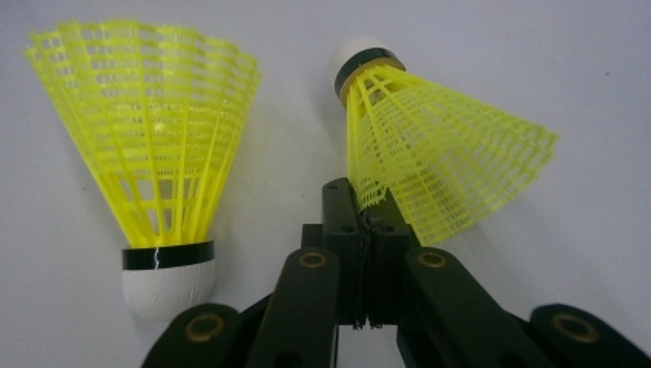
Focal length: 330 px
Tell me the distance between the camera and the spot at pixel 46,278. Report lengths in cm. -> about 11.5 centimetres
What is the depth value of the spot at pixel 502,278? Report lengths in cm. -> about 12.2 centimetres
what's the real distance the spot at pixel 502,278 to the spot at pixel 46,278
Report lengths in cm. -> about 16.2 centimetres
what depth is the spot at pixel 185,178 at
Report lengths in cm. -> about 9.5 centimetres
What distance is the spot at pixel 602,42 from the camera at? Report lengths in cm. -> about 15.9 centimetres
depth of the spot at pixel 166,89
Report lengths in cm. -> about 8.6 centimetres
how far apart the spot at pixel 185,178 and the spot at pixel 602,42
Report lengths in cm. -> about 19.6 centimetres
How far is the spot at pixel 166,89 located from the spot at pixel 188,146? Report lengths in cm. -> about 1.6 centimetres
